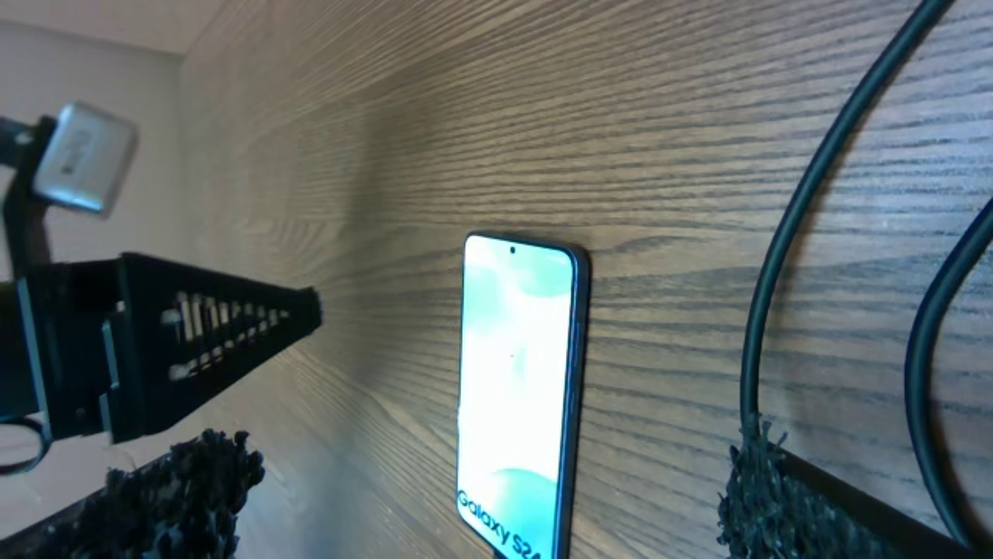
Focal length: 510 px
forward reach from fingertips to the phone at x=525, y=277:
128 millimetres.
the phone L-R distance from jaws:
Right 14 millimetres.
